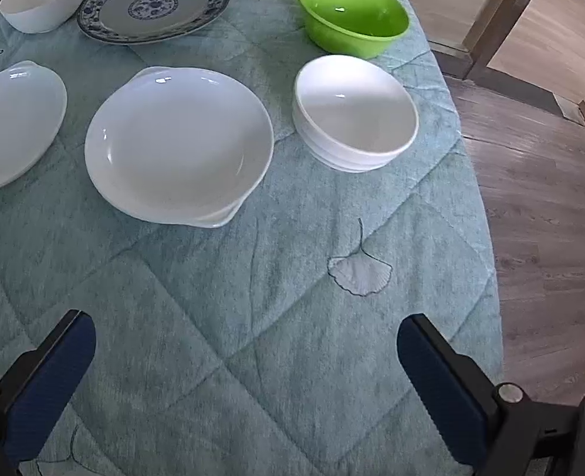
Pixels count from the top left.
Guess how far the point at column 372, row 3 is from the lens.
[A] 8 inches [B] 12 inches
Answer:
B
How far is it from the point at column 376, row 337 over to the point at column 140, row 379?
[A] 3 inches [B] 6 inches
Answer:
B
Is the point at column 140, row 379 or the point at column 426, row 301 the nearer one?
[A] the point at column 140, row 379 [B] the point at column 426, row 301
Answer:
A
